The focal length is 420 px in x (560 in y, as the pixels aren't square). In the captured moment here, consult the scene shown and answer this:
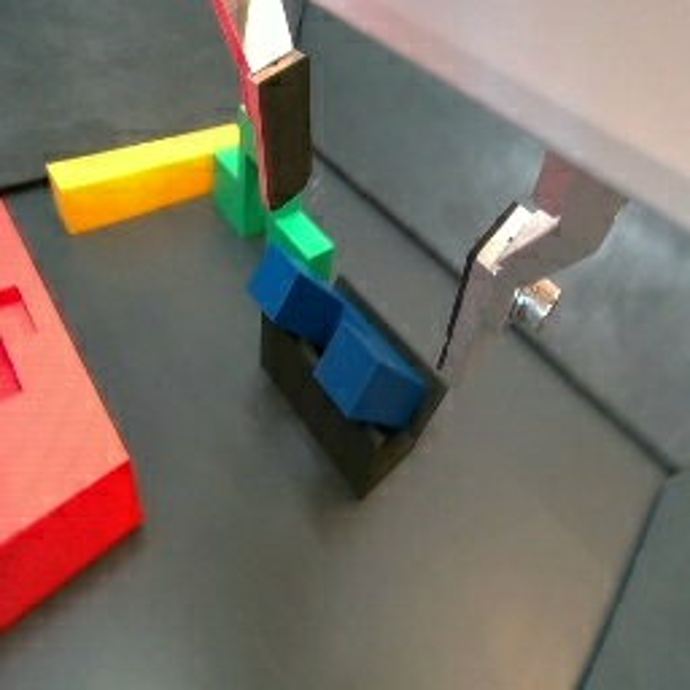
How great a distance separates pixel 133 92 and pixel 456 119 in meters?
0.369

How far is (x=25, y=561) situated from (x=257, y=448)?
0.137m

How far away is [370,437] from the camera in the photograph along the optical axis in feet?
0.853

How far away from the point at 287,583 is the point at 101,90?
17.15 inches

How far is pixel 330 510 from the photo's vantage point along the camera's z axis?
28.1cm

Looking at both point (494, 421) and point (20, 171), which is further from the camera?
point (20, 171)

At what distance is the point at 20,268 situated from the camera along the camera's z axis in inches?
10.93

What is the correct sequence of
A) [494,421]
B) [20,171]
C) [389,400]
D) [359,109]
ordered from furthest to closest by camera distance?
[359,109], [20,171], [494,421], [389,400]

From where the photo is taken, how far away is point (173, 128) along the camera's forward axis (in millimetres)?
499

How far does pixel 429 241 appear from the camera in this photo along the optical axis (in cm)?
47.7

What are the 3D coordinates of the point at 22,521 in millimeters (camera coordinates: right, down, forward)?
(-143, 59, 190)

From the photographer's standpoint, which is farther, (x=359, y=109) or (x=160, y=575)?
(x=359, y=109)

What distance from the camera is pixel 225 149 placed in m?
0.435

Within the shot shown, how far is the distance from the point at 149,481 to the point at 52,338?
8.7 centimetres

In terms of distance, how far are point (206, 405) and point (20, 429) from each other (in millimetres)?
116

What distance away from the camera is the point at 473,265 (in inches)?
4.39

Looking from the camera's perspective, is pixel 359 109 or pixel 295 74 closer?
pixel 295 74

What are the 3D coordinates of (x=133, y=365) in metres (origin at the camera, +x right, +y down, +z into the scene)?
(-0.154, 0.010, 0.319)

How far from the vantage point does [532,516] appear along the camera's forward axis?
1.004 feet

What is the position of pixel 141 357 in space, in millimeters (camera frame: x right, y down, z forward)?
(-151, 5, 325)

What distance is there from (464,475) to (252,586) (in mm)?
165

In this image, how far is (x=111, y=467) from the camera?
21.2 cm

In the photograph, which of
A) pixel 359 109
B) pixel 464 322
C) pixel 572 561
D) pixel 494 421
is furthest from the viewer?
pixel 359 109
